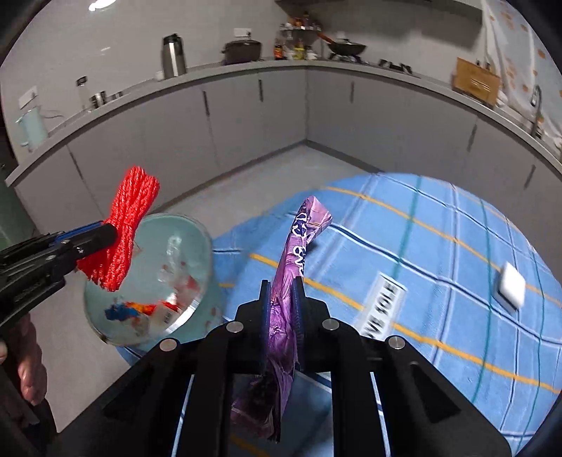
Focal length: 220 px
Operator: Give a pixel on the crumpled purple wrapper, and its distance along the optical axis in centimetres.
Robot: (298, 243), 15.5 cm
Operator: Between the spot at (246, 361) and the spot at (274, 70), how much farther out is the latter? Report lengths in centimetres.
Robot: Depth difference is 110.0 cm.
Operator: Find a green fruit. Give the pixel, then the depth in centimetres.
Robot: I can't tell, because I don't see any green fruit.
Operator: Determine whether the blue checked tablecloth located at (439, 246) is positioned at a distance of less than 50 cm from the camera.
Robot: Yes
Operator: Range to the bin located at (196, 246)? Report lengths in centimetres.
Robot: It's roughly 33.6 cm from the lens.
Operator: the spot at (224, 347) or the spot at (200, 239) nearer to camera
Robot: The spot at (224, 347) is nearer the lens.
